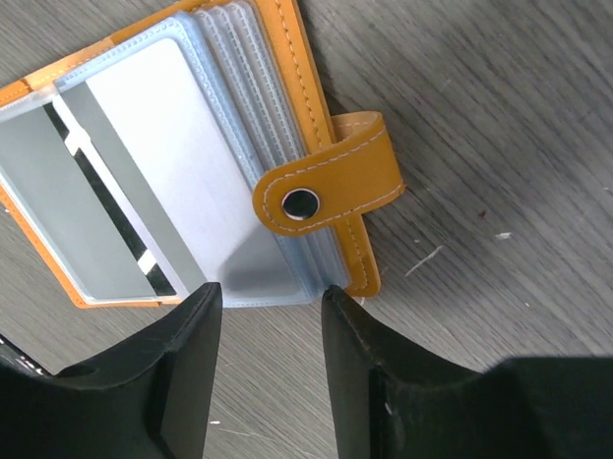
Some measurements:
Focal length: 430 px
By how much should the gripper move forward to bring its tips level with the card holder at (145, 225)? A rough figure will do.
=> 2cm.
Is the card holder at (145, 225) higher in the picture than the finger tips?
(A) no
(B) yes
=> B
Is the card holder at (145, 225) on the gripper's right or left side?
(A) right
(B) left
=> B
